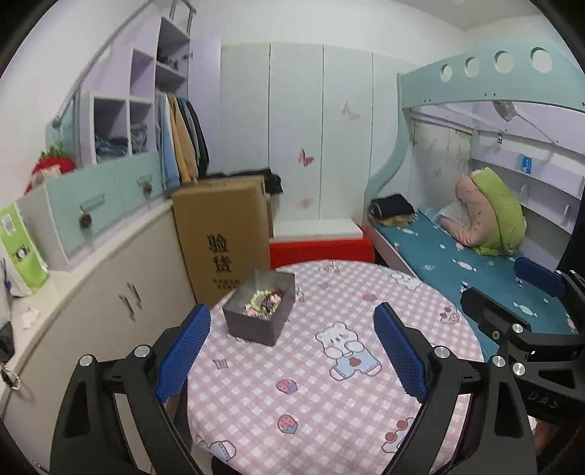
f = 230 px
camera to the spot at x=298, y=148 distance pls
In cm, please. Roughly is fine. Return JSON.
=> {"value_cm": 159}
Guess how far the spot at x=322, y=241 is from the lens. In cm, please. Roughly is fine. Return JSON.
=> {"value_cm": 155}
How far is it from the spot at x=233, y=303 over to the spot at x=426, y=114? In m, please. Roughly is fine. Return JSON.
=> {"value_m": 1.99}
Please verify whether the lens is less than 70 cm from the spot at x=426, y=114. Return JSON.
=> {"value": false}
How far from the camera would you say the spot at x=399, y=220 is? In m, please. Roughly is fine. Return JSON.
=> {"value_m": 1.56}
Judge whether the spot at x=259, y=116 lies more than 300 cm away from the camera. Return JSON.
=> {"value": false}
